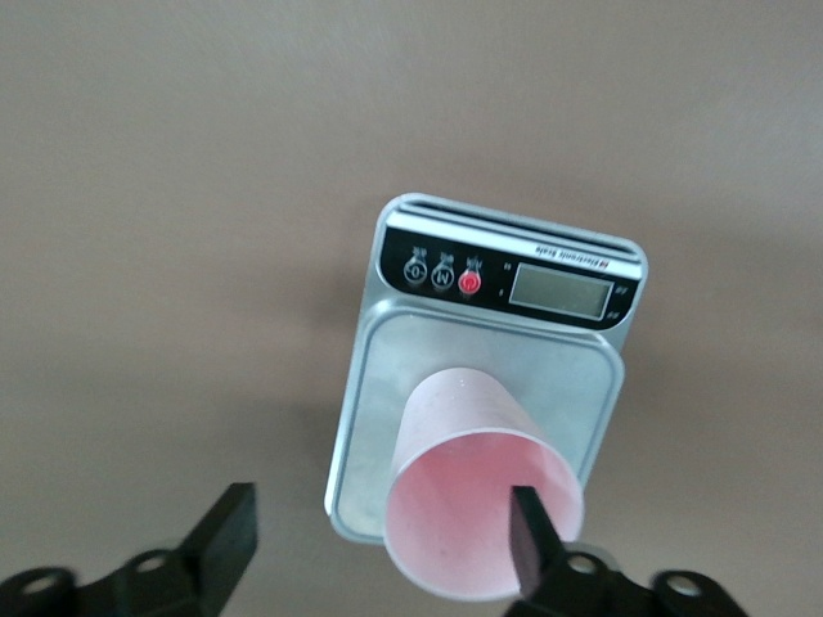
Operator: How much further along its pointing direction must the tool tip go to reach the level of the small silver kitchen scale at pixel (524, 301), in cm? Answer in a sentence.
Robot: The along-axis distance from the fingertips to the small silver kitchen scale works out to 11 cm.
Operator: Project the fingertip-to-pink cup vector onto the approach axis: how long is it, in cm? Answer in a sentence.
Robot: Projected onto the approach axis, the distance from the fingertips to the pink cup comes to 4 cm.
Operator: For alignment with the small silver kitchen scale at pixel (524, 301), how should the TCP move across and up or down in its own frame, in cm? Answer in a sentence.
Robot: The alignment correction needed for the small silver kitchen scale at pixel (524, 301) in the end effector's frame is 7 cm to the right and 6 cm up.
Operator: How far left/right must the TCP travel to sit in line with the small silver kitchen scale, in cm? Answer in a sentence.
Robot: I need to move sideways to line up with the small silver kitchen scale, and the move is 7 cm to the right.
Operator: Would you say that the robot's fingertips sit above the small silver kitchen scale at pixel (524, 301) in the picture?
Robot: No.
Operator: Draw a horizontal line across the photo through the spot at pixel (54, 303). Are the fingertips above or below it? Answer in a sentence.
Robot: In the photo, the fingertips are below the spot at pixel (54, 303).
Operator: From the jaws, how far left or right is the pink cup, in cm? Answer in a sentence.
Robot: In the left-right direction, the pink cup is displaced from the claw by 3 cm to the right.
